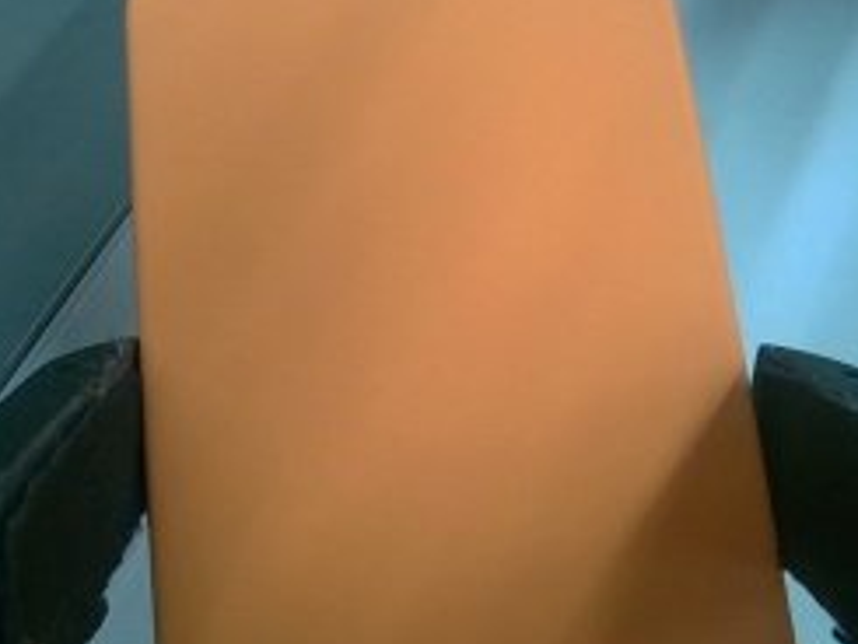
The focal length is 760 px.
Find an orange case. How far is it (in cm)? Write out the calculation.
Pixel: (467, 575)
Edge pixels: (146, 352), (733, 323)
Span in the image = √((733 − 146)² + (352 − 323)²) = 588 px
True span ≈ 6.6 cm
Depth = focal length × true span ÷ span in the image = 760 × 6.6 ÷ 588 = 8.5 cm
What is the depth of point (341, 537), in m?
0.081
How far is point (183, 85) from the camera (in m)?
0.091
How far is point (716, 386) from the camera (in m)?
0.084
